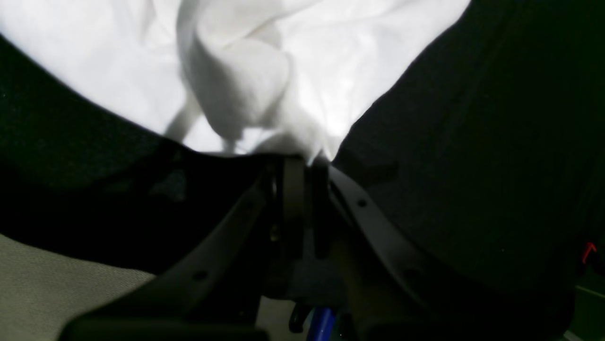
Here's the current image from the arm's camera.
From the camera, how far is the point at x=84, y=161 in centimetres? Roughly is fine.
12

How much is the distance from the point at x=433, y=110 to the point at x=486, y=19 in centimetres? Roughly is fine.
7

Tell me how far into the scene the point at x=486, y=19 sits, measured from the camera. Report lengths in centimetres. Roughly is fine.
17

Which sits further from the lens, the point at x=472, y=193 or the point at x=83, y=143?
point at x=472, y=193

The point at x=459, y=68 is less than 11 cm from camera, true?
no

